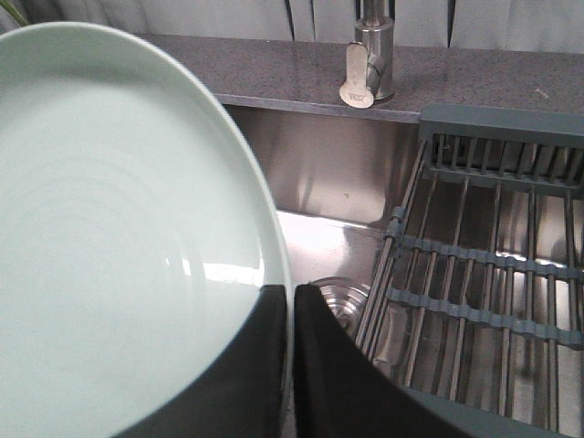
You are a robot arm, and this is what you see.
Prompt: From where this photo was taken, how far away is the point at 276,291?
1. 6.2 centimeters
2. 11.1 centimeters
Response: 2

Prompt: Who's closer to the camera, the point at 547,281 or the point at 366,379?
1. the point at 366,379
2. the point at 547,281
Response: 1

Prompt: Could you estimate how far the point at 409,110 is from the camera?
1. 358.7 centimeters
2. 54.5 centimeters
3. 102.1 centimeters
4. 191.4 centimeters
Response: 2

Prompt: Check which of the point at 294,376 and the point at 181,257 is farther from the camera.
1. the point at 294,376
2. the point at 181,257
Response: 2

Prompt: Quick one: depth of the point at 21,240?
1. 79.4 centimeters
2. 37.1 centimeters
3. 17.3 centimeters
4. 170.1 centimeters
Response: 3

